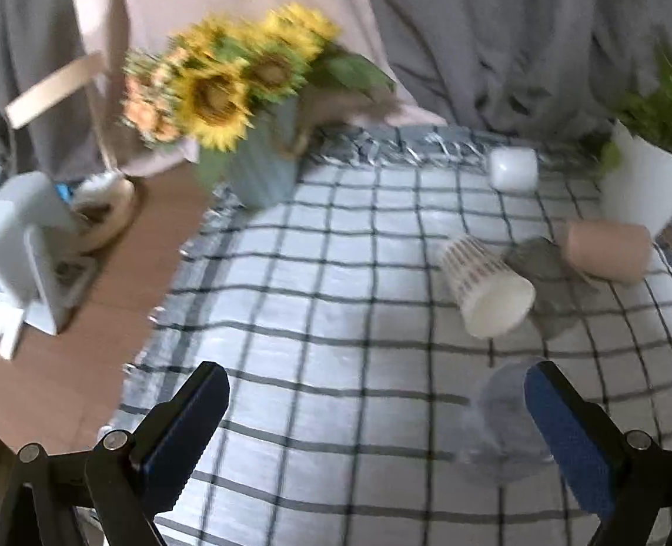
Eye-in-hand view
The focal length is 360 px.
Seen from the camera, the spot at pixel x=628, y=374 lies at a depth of 27 cm.
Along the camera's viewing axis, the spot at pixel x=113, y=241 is 52 cm out.
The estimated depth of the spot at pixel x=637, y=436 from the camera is 6 cm.
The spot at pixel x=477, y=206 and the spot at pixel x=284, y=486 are 41 cm apart.
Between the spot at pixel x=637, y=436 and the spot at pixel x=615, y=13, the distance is 59 cm.
